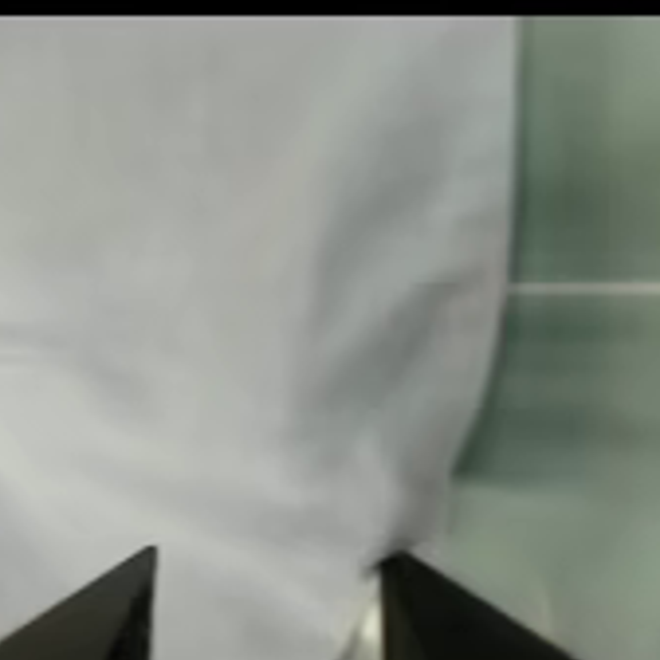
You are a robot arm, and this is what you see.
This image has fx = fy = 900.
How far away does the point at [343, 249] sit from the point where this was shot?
~15.0 cm
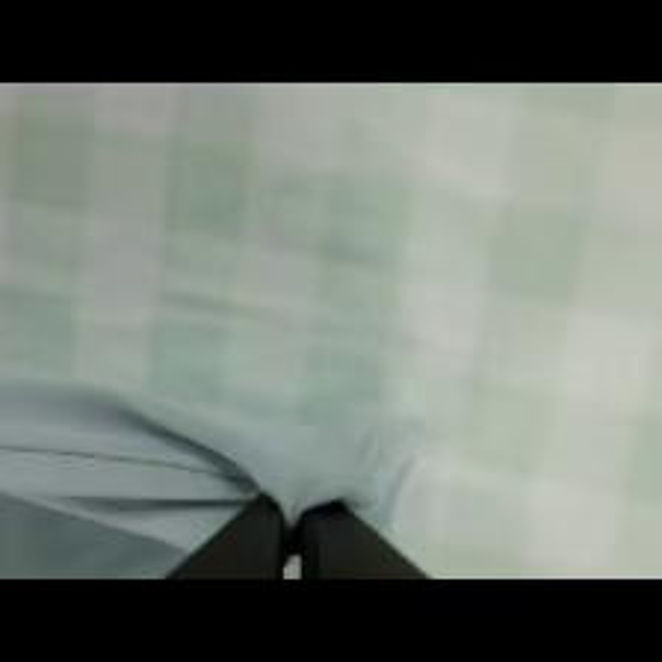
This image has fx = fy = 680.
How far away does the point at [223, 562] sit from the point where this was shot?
~13.7 cm
